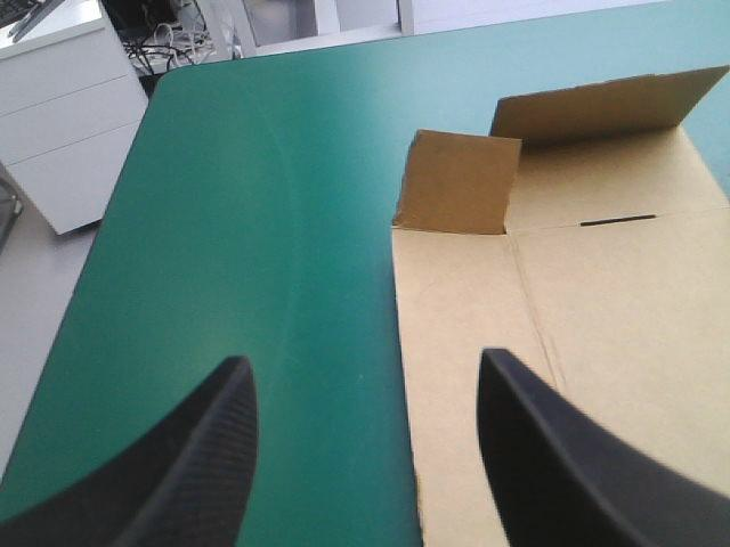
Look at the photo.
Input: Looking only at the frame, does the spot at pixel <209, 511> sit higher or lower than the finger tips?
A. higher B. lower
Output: B. lower
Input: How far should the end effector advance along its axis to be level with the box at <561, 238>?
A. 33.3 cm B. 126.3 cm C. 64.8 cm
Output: A. 33.3 cm
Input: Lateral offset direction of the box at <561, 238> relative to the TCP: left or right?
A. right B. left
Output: A. right
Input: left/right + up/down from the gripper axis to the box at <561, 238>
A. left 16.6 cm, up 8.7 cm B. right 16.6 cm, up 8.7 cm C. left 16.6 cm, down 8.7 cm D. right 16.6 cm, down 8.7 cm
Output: D. right 16.6 cm, down 8.7 cm
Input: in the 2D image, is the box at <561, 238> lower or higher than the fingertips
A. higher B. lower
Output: A. higher
